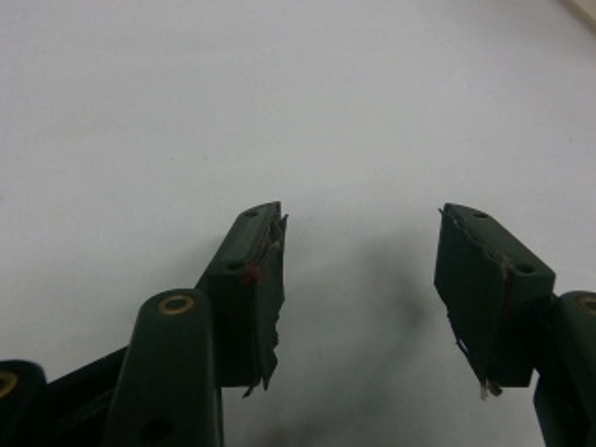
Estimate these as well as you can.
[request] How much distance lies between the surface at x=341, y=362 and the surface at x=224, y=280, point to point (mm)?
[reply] 69 mm
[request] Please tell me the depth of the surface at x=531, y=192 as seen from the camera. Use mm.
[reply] 161 mm
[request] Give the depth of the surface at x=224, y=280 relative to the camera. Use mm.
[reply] 76 mm
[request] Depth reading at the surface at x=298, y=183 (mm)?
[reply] 161 mm
